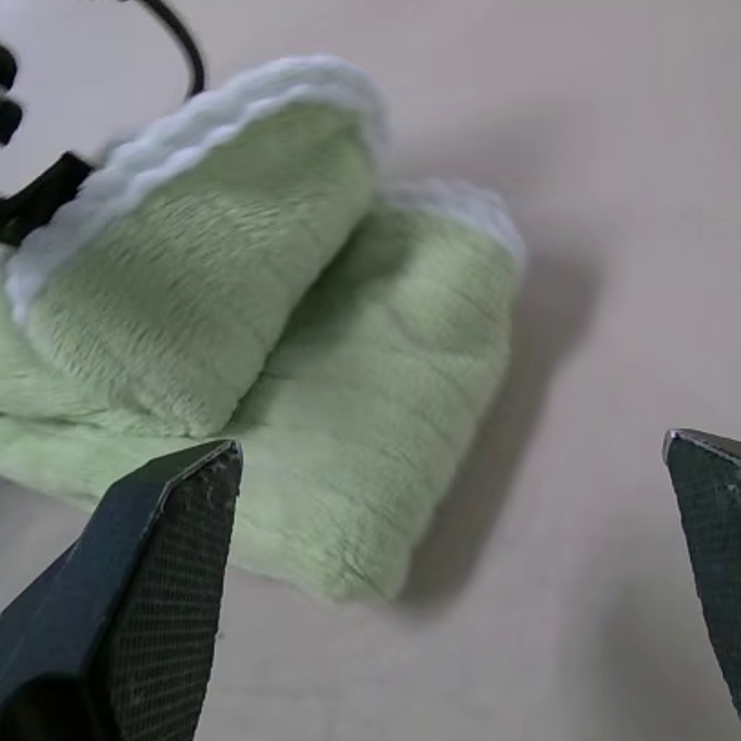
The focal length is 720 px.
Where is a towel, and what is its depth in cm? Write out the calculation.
Location: (237, 282)
Edge pixels: (57, 216), (479, 416)
Size in pixels = √((479 - 57)² + (416 - 216)²) = 467 px
True size ≈ 10.2 cm
Distance from the camera = focal length · true size / size in pixels = 720 · 10.2 / 467 = 15.7 cm
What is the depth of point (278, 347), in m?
0.18
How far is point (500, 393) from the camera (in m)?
0.17
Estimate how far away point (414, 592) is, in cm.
15.3
